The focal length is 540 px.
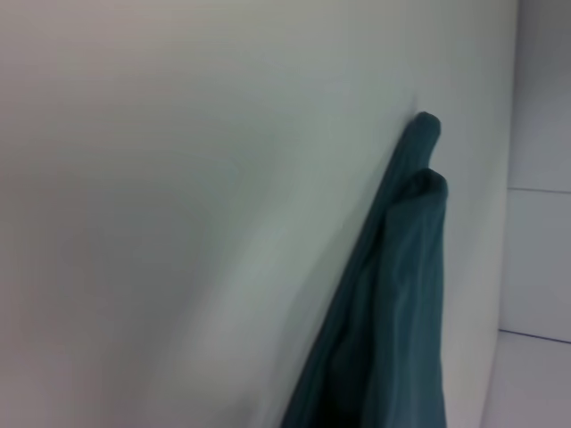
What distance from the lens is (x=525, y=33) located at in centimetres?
87.5

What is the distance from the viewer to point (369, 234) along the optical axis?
0.883ft

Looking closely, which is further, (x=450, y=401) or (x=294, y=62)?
(x=450, y=401)

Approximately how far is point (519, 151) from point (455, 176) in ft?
1.81

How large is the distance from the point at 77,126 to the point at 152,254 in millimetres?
35

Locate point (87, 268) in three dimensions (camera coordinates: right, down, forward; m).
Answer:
(-0.038, 0.010, 0.108)

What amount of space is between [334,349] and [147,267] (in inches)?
5.20

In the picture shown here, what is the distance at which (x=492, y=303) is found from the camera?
38.86 inches

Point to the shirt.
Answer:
(393,312)

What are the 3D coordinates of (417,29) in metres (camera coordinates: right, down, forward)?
(0.081, -0.110, 0.320)

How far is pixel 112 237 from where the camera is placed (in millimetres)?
113

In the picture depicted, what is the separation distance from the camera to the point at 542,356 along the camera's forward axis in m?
1.15

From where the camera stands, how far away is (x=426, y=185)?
31.6 centimetres

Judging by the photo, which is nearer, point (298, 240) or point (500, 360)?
point (298, 240)

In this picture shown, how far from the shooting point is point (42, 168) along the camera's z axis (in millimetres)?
96

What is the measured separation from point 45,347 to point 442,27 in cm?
35.3

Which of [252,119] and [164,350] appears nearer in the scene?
[164,350]

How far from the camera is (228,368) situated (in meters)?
0.16
